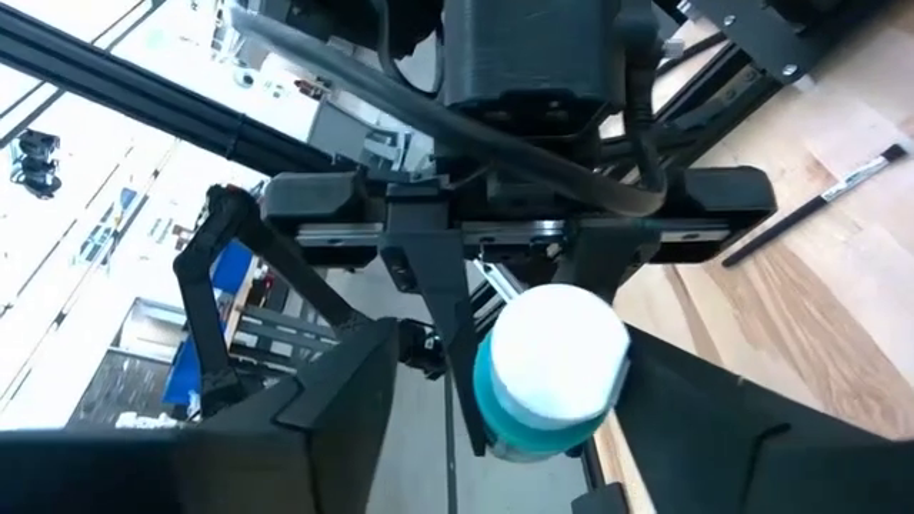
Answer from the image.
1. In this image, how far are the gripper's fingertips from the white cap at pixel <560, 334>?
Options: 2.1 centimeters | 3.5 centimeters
2.1 centimeters
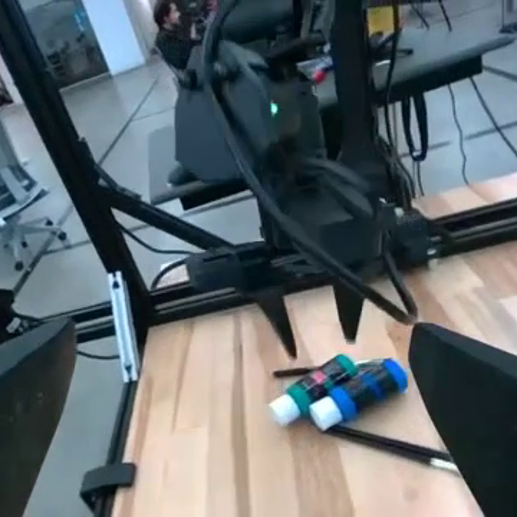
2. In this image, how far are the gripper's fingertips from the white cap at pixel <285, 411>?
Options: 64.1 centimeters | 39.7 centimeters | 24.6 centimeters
39.7 centimeters
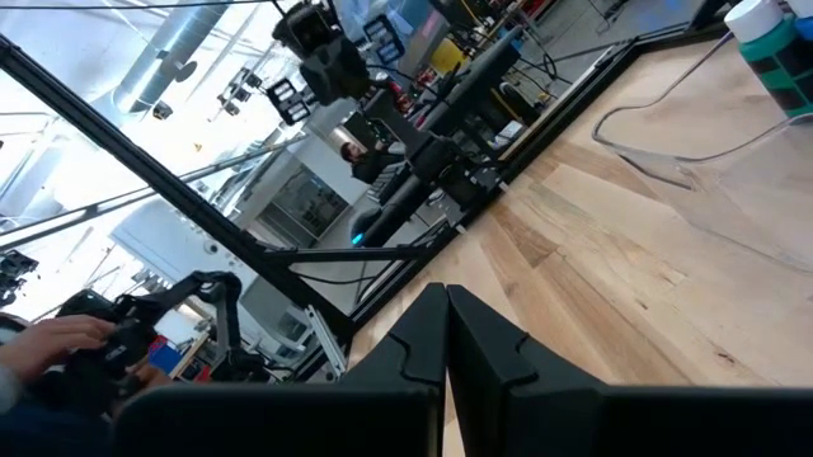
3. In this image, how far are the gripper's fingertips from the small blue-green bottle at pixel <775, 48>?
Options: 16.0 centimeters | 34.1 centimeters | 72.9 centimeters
34.1 centimeters
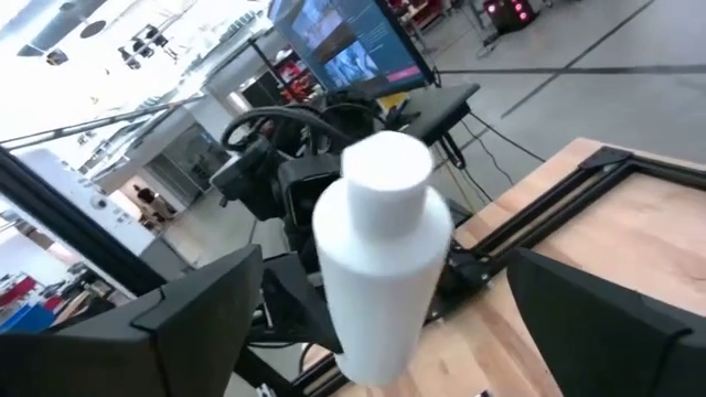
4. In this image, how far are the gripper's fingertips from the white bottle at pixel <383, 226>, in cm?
1.1 centimeters
